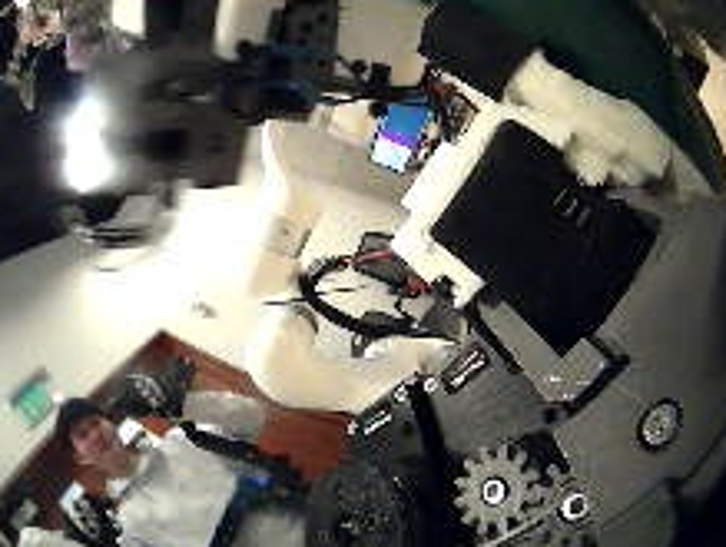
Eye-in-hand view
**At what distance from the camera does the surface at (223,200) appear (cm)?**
Looks like 214.3 cm.

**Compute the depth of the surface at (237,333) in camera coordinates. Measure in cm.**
158.7 cm, roughly.

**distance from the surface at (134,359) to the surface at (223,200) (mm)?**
1643 mm or so.

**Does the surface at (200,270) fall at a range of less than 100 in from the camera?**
yes

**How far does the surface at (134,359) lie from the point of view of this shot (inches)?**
It's 44.1 in away.

